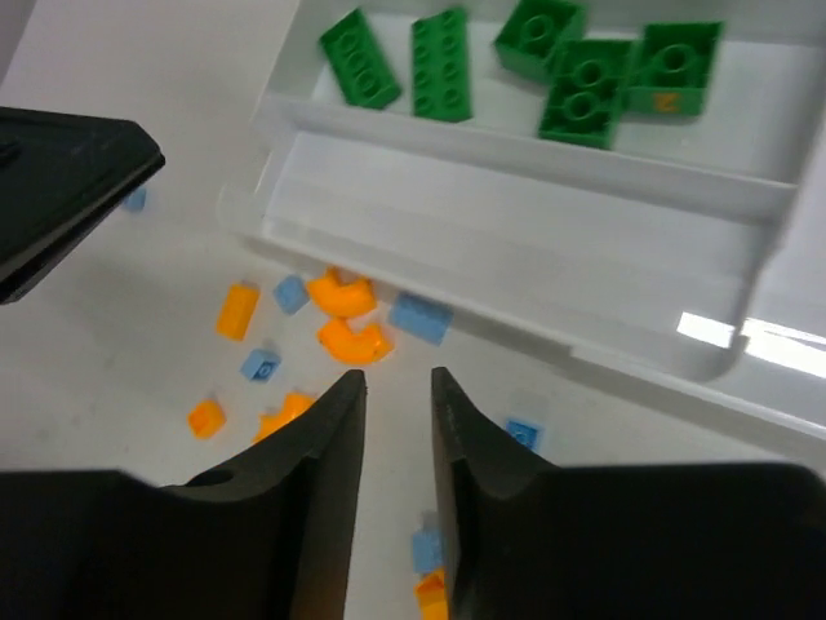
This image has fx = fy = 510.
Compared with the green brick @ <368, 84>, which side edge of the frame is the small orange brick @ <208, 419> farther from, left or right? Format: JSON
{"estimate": "right"}
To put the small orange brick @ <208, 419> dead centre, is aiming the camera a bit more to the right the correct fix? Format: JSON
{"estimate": "no"}
